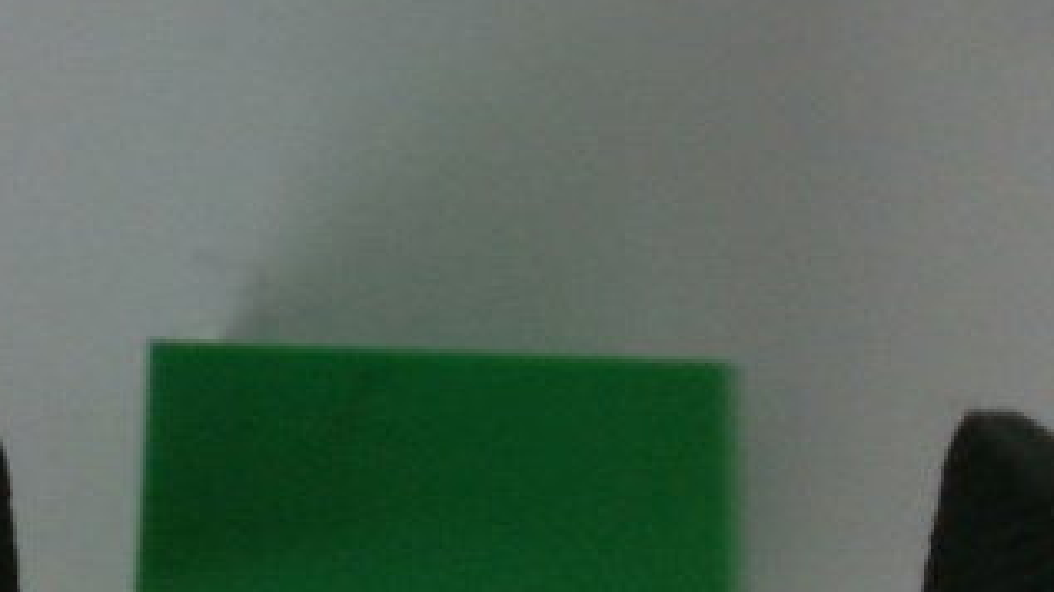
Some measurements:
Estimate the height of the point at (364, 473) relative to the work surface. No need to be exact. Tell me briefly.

Its height is 4 centimetres.

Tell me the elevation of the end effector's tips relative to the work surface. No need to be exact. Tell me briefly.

I'd estimate 5 centimetres.

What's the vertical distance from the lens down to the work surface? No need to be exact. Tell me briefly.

It's 17 centimetres up.

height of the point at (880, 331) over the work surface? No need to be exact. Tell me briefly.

It's 0 centimetres up.

